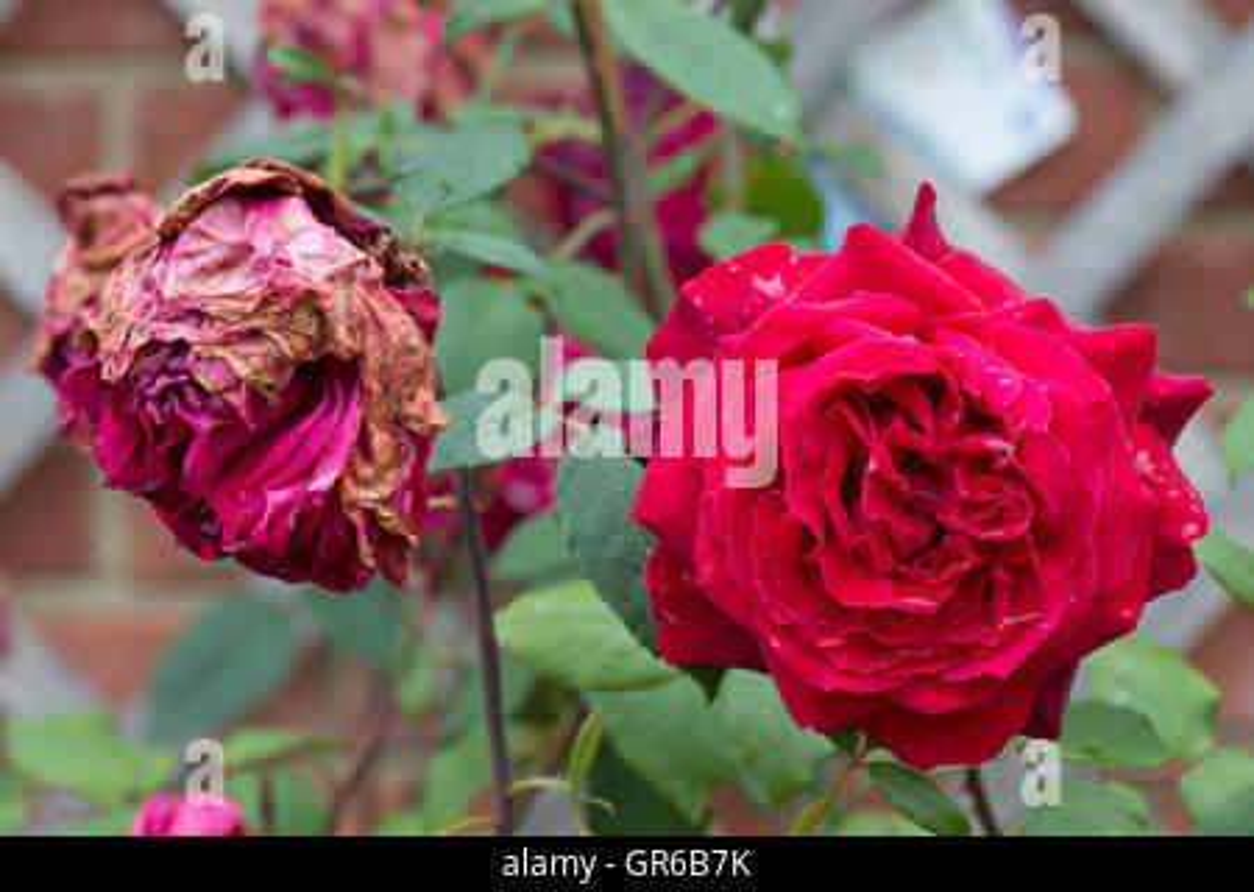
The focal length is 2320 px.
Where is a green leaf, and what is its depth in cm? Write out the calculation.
Location: (608, 533)
Endpoints: (572, 452), (650, 650)
Span in pixels = sqrt((650 - 572)^2 + (650 - 452)^2) = 213 px
Physical span ≈ 3.9 cm
Distance = focal length * physical span / span in pixels = 2320 * 3.9 / 213 = 42.5 cm
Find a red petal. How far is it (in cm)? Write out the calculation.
Location: (951, 731)
Endpoints: (876, 740), (1026, 717)
Span in pixels = sqrt((1026 - 876)^2 + (740 - 717)^2) = 152 px
Physical span ≈ 2.6 cm
Distance = focal length * physical span / span in pixels = 2320 * 2.6 / 152 = 39.7 cm
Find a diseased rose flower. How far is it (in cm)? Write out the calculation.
Location: (918, 494)
Endpoints: (667, 416), (1191, 572)
Span in pixels = sqrt((1191 - 667)^2 + (572 - 416)^2) = 547 px
Physical span ≈ 9.2 cm
Distance = focal length * physical span / span in pixels = 2320 * 9.2 / 547 = 39.0 cm
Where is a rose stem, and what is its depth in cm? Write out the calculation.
Location: (486, 653)
Endpoints: (463, 469), (508, 834)
Span in pixels = sqrt((508 - 463)^2 + (834 - 469)^2) = 368 px
Physical span ≈ 7.5 cm
Distance = focal length * physical span / span in pixels = 2320 * 7.5 / 368 = 47.3 cm
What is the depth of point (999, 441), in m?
0.385
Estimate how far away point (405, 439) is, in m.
0.398
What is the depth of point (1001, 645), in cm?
38.5
